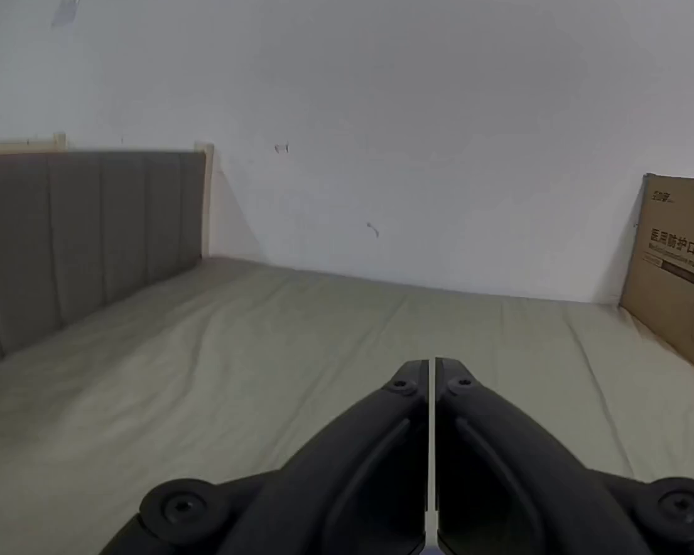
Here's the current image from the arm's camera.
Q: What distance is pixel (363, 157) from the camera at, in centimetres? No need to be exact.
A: 107 cm.
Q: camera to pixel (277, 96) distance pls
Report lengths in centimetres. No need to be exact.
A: 106 cm.
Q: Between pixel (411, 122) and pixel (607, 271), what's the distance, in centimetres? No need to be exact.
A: 87 cm.
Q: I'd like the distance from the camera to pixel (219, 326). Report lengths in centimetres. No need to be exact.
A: 76 cm.
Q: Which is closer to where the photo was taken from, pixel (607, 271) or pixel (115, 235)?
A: Pixel (115, 235).
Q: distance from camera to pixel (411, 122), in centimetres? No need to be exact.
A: 101 cm.
